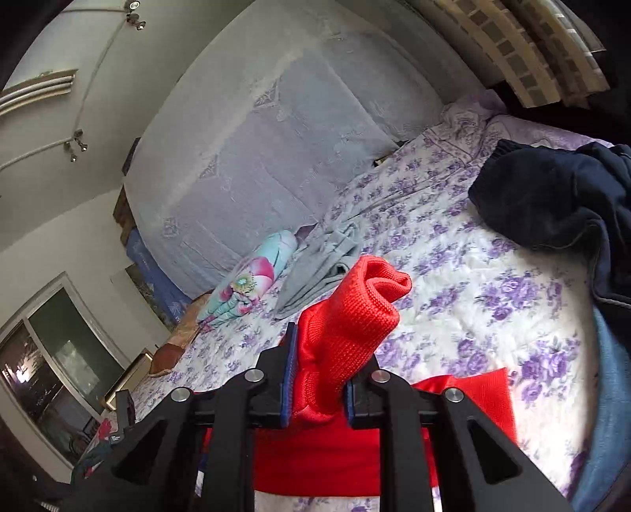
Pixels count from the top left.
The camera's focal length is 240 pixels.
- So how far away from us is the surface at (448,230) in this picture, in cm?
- Approximately 37.3 cm.
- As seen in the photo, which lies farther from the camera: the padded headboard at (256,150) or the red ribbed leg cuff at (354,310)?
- The padded headboard.
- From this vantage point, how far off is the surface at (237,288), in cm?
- Approximately 78.2 cm.
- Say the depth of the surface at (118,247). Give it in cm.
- Approximately 166.9 cm.
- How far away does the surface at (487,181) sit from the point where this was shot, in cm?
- Approximately 29.1 cm.
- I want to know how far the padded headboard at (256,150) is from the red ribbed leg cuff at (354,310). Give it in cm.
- Approximately 104.4 cm.
